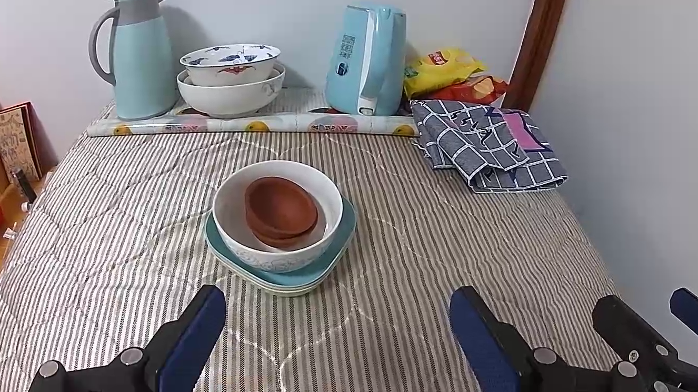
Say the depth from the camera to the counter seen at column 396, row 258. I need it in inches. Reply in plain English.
From the lens, the counter seen at column 396, row 258 is about 14.2in away.

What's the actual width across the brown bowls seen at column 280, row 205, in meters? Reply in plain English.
The true width of the brown bowls seen at column 280, row 205 is 0.074m.

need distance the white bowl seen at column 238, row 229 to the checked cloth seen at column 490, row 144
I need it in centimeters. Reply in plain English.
distance from the white bowl seen at column 238, row 229 to the checked cloth seen at column 490, row 144 is roughly 43.5cm

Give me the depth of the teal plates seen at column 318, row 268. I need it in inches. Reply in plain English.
From where the picture was taken, the teal plates seen at column 318, row 268 is about 11.5in away.

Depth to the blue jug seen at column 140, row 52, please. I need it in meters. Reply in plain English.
The estimated depth of the blue jug seen at column 140, row 52 from the camera is 0.432m.

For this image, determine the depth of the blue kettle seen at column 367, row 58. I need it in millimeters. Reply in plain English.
The camera is separated from the blue kettle seen at column 367, row 58 by 488mm.

